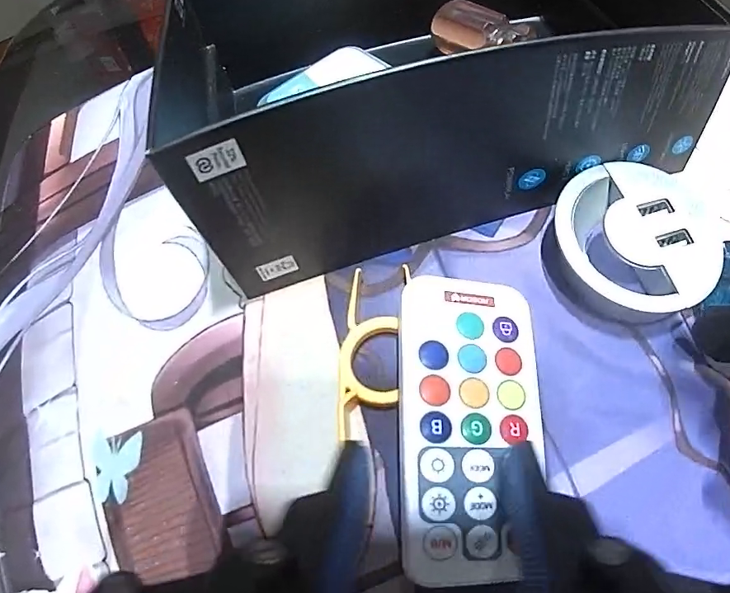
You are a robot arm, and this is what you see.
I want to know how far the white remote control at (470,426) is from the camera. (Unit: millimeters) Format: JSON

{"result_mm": 127}

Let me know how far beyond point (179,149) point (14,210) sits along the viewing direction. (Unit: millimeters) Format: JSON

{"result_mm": 116}

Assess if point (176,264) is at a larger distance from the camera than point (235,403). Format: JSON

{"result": true}

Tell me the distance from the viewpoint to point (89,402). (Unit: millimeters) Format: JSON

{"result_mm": 165}

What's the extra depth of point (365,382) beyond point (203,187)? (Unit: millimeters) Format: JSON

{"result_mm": 30}

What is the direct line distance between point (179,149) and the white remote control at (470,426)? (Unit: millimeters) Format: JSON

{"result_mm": 100}

